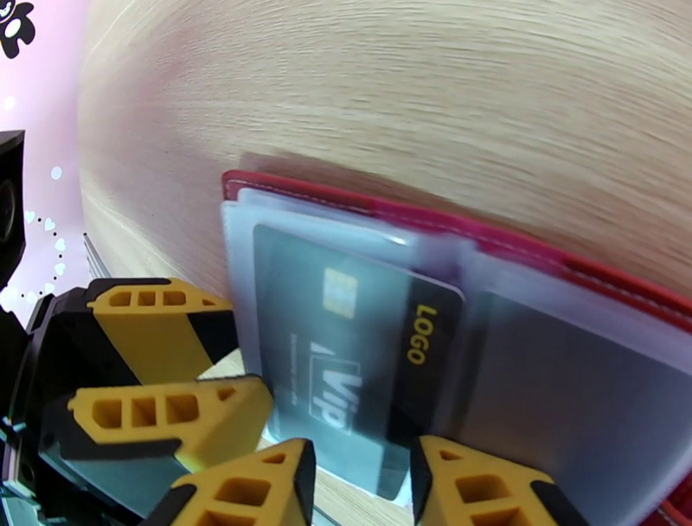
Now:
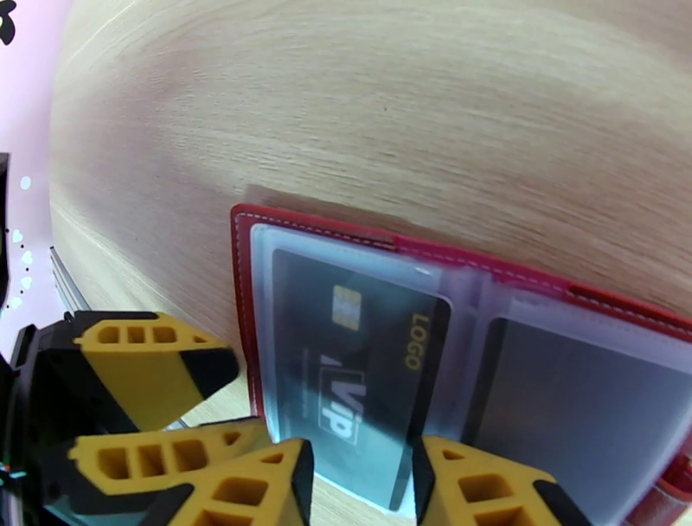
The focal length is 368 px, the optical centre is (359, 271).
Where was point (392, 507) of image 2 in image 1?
[387, 496]
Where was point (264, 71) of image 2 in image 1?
[249, 37]
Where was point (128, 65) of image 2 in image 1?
[139, 50]
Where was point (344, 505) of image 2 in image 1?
[346, 488]
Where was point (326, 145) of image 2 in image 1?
[304, 100]
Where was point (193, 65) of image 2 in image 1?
[191, 42]
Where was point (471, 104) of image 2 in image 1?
[440, 36]
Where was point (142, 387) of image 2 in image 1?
[141, 355]
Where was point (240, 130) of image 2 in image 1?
[230, 97]
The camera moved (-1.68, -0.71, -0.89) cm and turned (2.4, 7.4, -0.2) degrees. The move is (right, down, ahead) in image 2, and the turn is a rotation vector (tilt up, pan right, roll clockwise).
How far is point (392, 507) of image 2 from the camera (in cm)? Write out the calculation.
Same point in image 1: (387, 496)
Lens distortion: too large to triangulate
Depth by eye ≈ 10.8 cm
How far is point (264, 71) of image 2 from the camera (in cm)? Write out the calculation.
Same point in image 1: (249, 37)
Lens distortion: too large to triangulate
Depth by eye ≈ 10.1 cm
